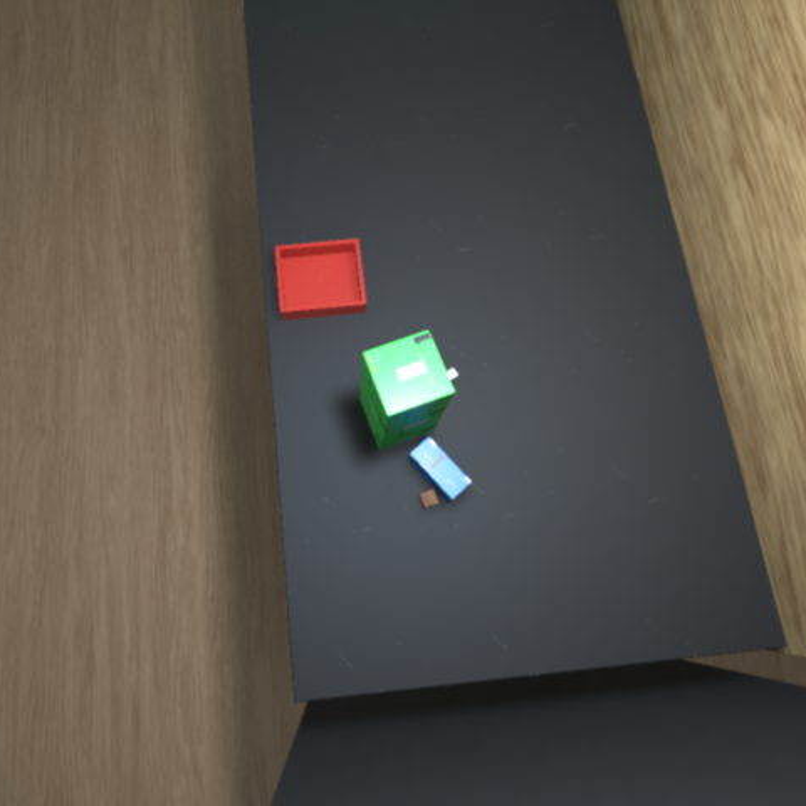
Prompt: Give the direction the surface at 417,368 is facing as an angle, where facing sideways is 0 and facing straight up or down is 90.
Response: 90 degrees

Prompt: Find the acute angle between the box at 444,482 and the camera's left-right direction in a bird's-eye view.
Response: 47 degrees

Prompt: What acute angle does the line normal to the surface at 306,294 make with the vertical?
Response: 0 degrees

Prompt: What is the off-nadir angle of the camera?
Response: 16 degrees

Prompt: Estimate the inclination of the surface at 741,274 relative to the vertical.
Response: 0 degrees

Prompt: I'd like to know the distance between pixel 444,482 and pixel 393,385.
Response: 24.1 centimeters

